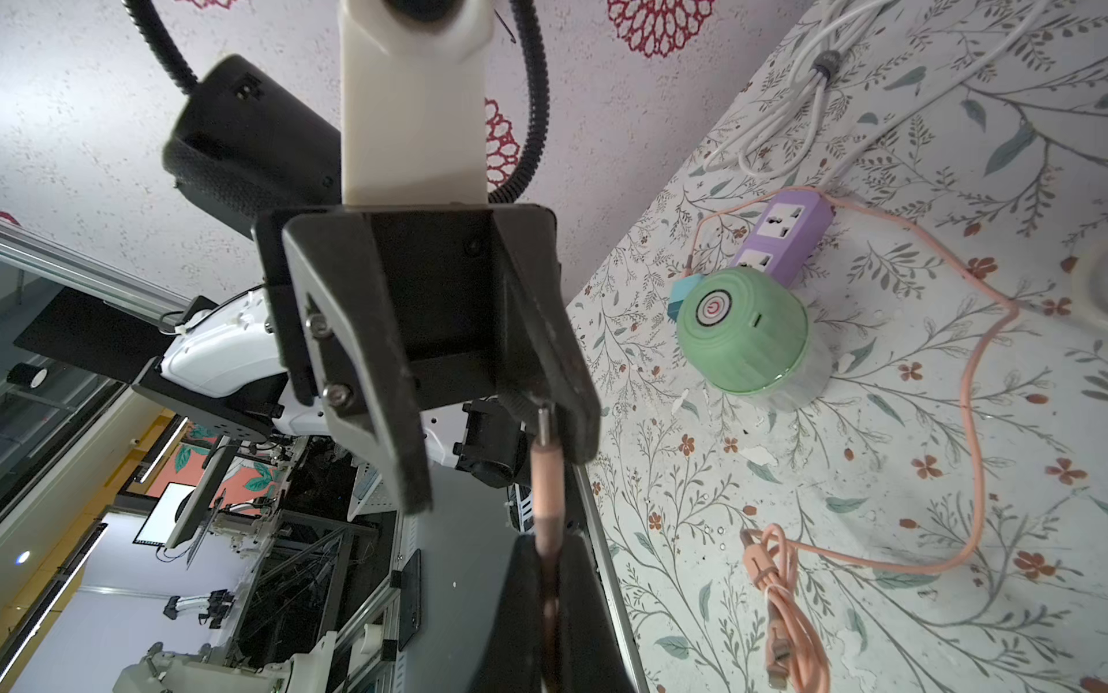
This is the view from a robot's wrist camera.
Ranked by vertical place in the image, with rank 1 nearest the top edge, which of the mint green grinder or the purple power strip has the lower-numbered rank?
the purple power strip
To slide the purple power strip to the horizontal centre of the photo, which way should it move, left or right?
left
Turn the image a quarter turn counterclockwise. Which of the purple power strip or the mint green grinder would then be further right?
the mint green grinder
